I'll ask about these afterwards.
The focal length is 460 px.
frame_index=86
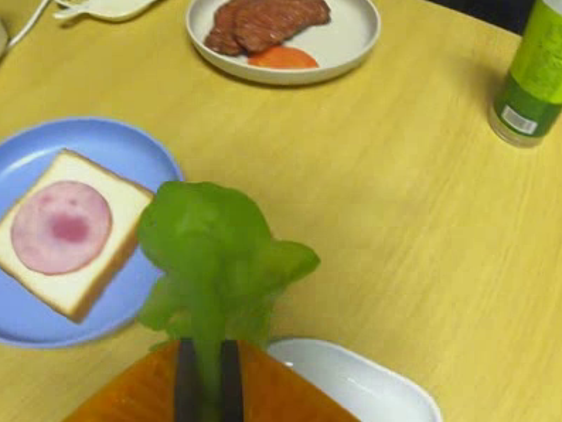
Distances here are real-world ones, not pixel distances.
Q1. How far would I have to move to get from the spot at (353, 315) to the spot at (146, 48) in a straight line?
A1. 37.4 cm

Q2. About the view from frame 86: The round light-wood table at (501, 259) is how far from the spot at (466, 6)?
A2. 44.0 cm

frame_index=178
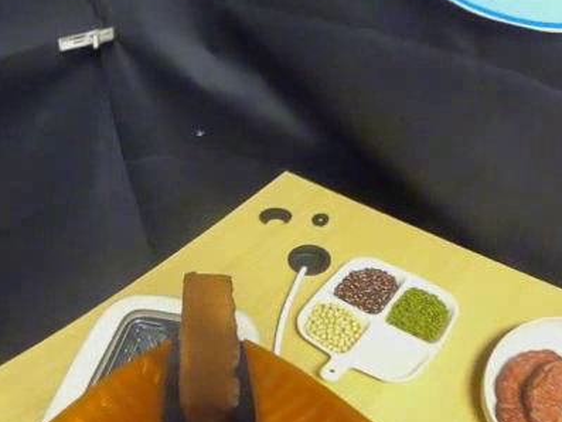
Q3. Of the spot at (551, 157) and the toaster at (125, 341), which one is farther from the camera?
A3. the spot at (551, 157)

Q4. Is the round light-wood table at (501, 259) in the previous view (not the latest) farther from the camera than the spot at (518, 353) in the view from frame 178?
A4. no

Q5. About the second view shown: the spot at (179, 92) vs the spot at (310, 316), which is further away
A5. the spot at (179, 92)

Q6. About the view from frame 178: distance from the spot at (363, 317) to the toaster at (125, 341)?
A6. 28.9 cm

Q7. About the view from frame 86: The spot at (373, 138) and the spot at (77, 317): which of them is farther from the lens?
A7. the spot at (373, 138)

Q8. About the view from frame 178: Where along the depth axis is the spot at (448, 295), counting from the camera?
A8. 53.9 cm

